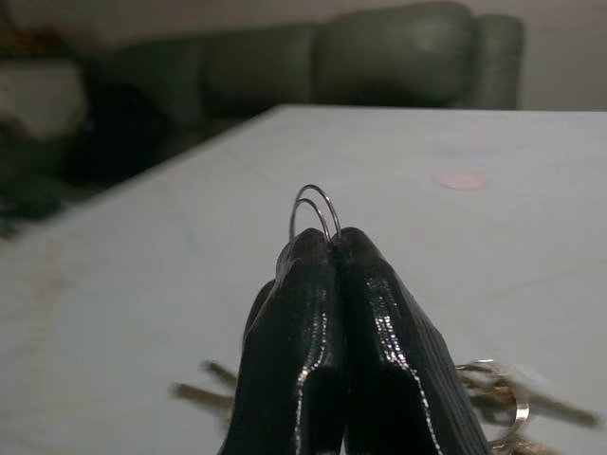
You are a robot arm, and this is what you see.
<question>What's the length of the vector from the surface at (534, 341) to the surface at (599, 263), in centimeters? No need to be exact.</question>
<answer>About 10 cm.</answer>
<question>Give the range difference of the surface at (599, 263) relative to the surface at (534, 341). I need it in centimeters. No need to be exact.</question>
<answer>About 6 cm.</answer>
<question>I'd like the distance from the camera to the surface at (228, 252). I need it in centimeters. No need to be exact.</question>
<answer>About 30 cm.</answer>
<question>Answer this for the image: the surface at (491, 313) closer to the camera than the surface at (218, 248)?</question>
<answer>Yep.</answer>
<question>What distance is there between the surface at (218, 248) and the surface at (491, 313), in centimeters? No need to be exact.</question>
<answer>About 20 cm.</answer>
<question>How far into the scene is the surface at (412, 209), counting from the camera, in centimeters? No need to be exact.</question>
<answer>About 35 cm.</answer>
